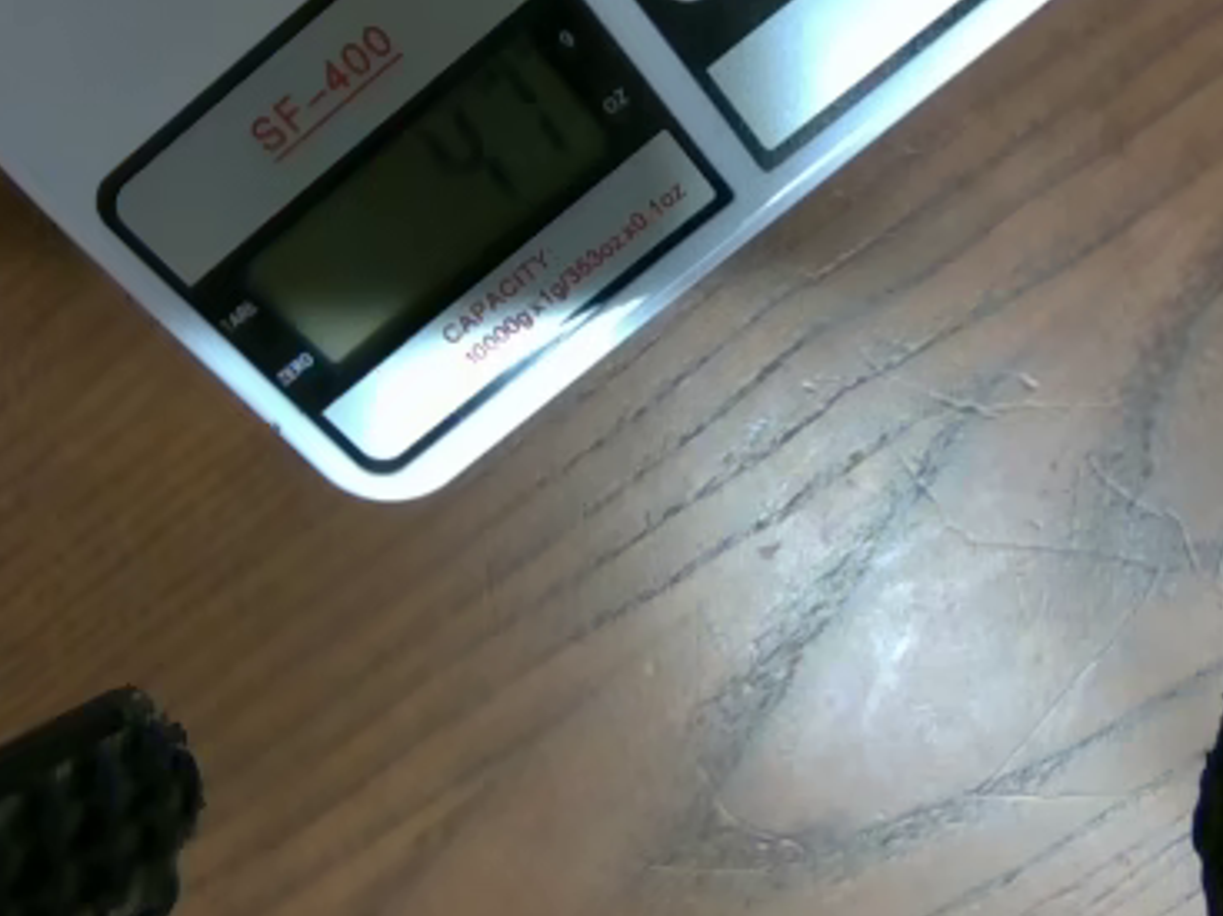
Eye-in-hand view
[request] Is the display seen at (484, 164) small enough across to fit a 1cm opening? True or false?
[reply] false
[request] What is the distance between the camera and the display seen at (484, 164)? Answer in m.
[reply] 0.149
